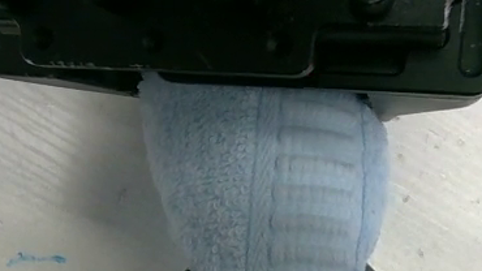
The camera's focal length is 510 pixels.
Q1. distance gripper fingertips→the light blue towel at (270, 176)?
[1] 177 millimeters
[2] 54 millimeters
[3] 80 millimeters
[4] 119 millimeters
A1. 2

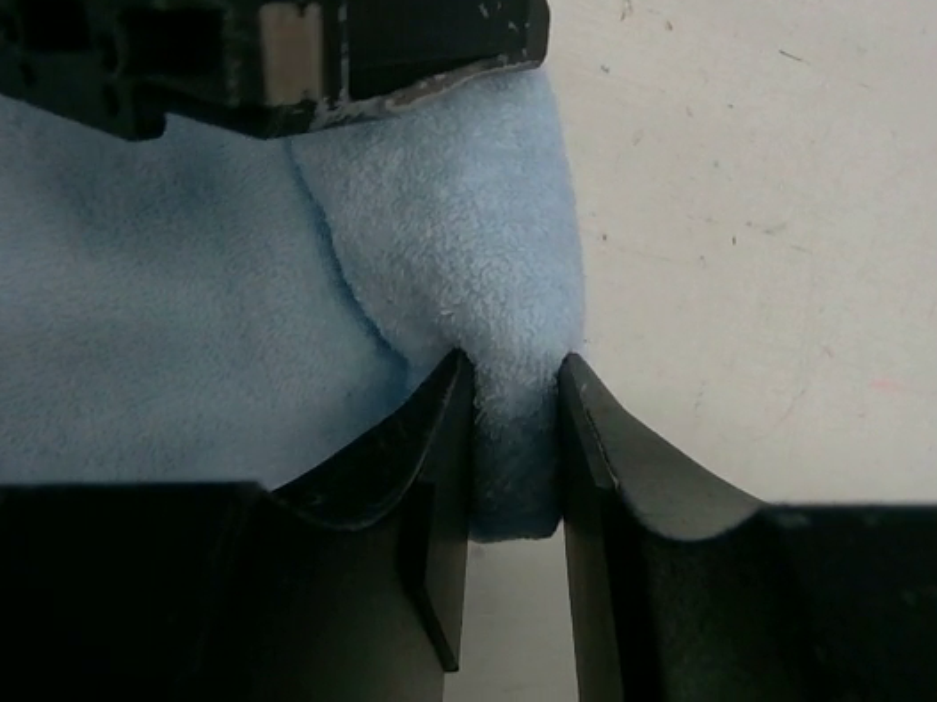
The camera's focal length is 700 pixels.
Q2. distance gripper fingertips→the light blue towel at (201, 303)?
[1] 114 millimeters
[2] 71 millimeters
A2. 2

